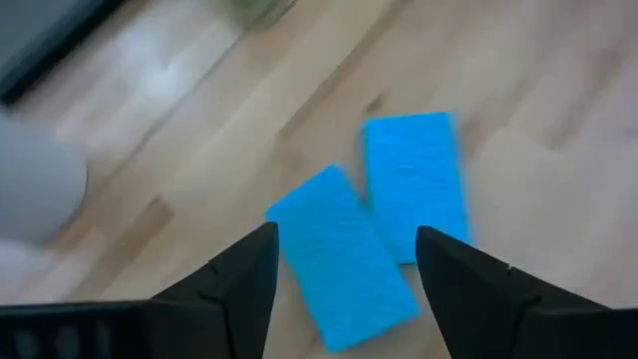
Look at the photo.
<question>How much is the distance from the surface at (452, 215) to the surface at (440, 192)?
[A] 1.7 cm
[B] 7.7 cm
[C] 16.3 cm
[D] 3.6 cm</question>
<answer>[A] 1.7 cm</answer>
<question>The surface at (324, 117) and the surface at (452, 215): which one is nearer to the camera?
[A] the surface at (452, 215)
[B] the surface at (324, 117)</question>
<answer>[A] the surface at (452, 215)</answer>
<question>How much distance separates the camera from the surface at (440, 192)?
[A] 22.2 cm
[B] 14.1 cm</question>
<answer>[A] 22.2 cm</answer>
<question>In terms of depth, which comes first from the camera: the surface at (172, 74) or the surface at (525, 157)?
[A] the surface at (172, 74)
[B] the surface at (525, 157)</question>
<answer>[B] the surface at (525, 157)</answer>
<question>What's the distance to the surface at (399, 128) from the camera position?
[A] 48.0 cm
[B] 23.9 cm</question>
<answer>[B] 23.9 cm</answer>
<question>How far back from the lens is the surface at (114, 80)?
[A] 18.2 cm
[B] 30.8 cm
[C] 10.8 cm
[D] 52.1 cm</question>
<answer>[B] 30.8 cm</answer>
